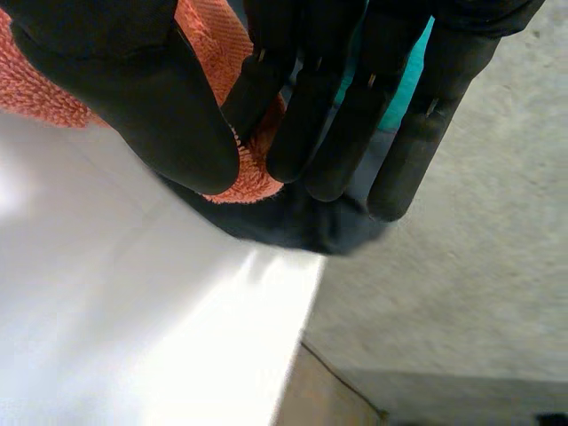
From the viewpoint of this shot, is the surface at <160, 205> under 9 cm away?
Options: Yes | No
Answer: No
How far off is the surface at <126, 219> from whoever took this picture?
Options: 8.8 cm | 4.1 cm | 19.1 cm
Answer: 19.1 cm
Tell me: the surface at <243, 232> or the surface at <113, 301>, which is nearer the camera?
Options: the surface at <243, 232> | the surface at <113, 301>
Answer: the surface at <113, 301>
